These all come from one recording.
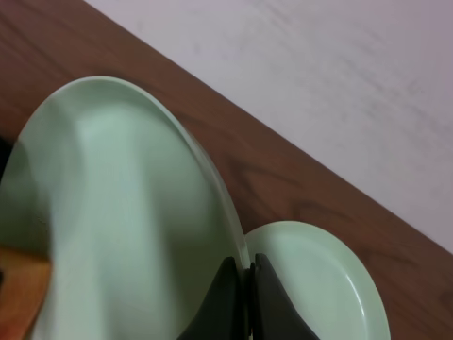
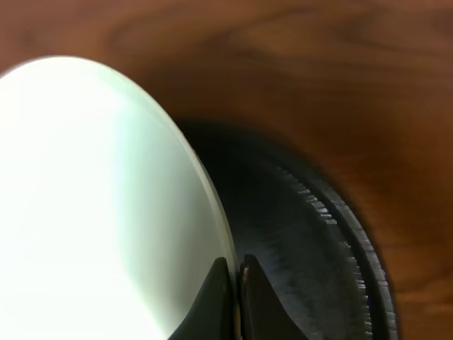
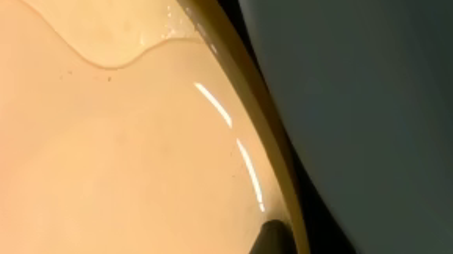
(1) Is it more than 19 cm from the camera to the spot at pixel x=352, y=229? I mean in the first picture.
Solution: yes
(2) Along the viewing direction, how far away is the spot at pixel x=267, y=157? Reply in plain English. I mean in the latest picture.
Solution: Seen from the camera, the spot at pixel x=267, y=157 lies at a depth of 9.4 cm.
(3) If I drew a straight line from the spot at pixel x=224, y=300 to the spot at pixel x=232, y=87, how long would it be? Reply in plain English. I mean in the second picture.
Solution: distance from the spot at pixel x=224, y=300 to the spot at pixel x=232, y=87 is roughly 25.6 cm
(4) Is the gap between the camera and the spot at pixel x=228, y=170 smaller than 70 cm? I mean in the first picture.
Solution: yes
